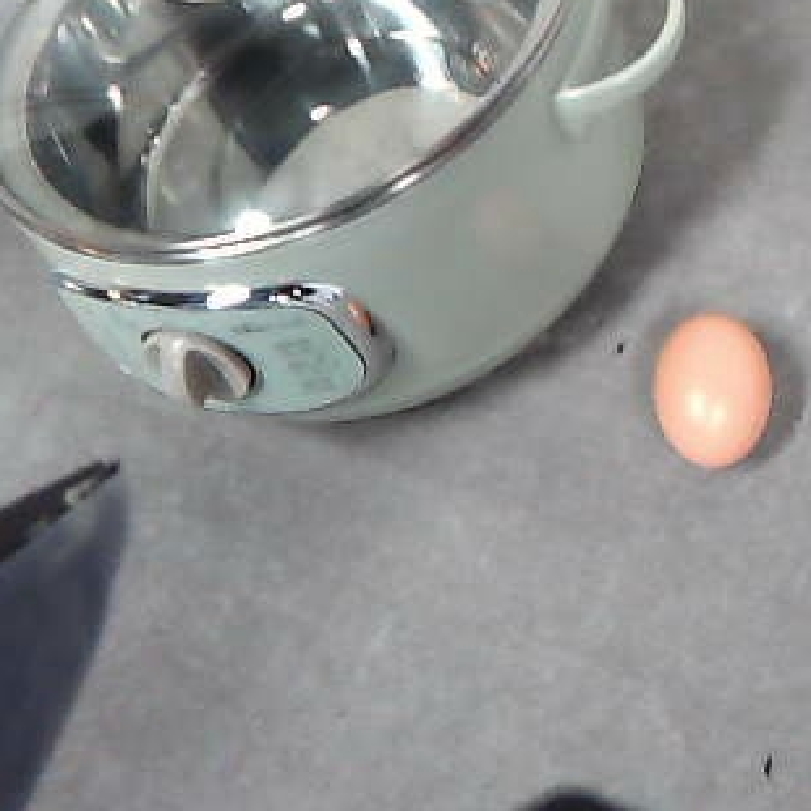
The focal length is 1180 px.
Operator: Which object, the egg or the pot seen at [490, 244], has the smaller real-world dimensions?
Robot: the egg
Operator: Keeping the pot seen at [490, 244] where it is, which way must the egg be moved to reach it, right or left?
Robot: left
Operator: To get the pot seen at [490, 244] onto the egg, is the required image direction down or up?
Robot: down
